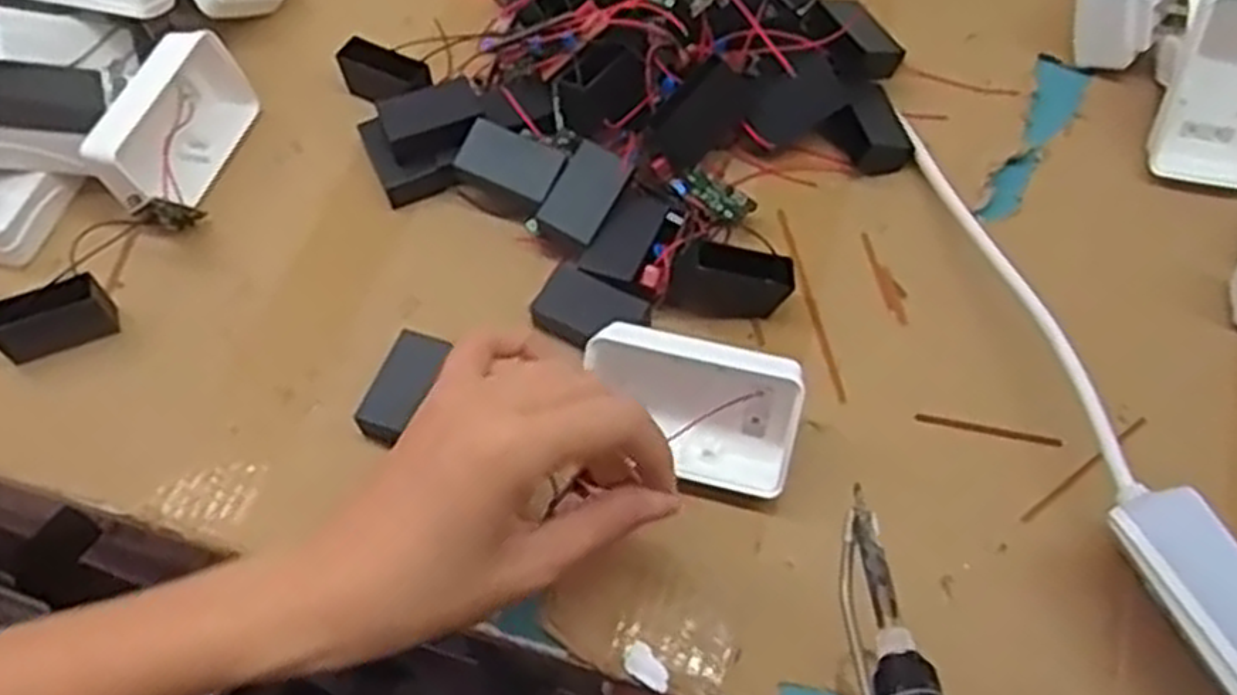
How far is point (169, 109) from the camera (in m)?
0.488
